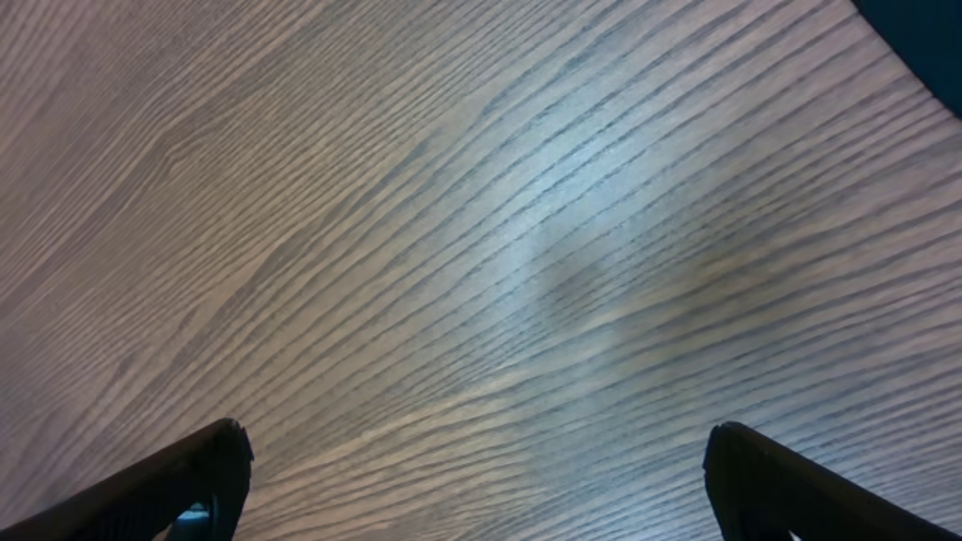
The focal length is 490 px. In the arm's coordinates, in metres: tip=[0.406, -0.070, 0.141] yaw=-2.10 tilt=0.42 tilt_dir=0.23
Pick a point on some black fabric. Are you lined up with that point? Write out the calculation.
Black fabric: pixel (926, 32)
Going straight down, the gripper lands at: (568, 302)
Error right in the image: about 0.129 m
Error up in the image: about 0.110 m
Image right, in the arm's axes = (cos(yaw), sin(yaw)) = (cos(-2.10), sin(-2.10)) = (-0.505, -0.863)
Image up, in the arm's axes = (-sin(yaw), cos(yaw)) = (0.863, -0.505)
Move = error right * image right + error up * image up = 0.129 * (-0.505, -0.863) + 0.110 * (0.863, -0.505) = (0.030, -0.167) m
Target = tip + move = (0.406, -0.070) + (0.030, -0.167) = (0.436, -0.237) m
Distance to move = sqrt(0.030^2 + (-0.167)^2) = 0.170 m
Lined up (within 0.02 m)? 0.170 >= 0.02, so no
